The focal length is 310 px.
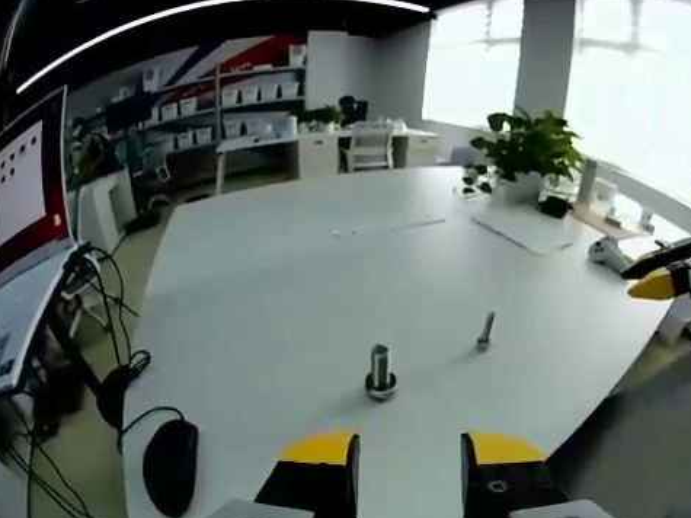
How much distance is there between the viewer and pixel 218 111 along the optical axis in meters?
4.858

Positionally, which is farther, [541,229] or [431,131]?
[431,131]

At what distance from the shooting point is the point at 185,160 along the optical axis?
494.5 centimetres

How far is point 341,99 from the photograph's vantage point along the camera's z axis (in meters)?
4.161

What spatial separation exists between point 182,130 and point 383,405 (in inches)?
238.47

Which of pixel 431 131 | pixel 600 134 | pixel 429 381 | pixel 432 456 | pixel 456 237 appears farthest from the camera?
pixel 431 131

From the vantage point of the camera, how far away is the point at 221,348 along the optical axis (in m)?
0.401

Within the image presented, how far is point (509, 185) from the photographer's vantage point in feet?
3.122

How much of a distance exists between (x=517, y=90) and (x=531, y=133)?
2.596m

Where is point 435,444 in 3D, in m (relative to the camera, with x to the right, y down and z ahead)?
(0.085, 0.186, 0.258)

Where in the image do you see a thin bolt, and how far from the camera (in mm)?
(486,331), 370 mm

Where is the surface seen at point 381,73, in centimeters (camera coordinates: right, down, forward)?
(54.1, -374.2, 535.4)

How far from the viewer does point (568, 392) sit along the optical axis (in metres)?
0.285

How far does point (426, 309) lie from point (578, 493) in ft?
1.114

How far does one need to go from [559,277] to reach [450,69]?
4.384m

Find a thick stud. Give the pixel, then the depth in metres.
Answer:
(380,373), 0.303 metres

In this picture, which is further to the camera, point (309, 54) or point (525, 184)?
point (309, 54)

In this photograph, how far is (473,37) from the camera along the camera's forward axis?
10.272 feet

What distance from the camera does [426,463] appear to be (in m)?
0.241
